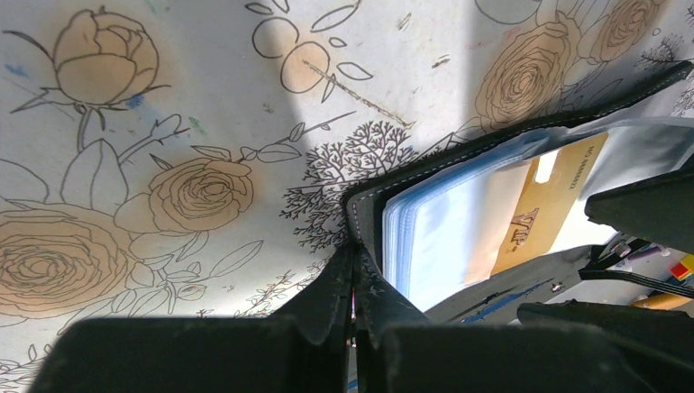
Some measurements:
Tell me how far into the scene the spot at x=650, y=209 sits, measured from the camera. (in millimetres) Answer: 157 mm
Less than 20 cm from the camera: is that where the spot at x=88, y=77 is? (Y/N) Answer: Y
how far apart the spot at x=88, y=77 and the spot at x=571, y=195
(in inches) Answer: 7 in
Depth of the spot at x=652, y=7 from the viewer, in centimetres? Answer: 13 cm
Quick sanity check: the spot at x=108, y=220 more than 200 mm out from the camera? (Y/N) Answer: N
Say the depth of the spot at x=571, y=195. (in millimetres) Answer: 173 mm
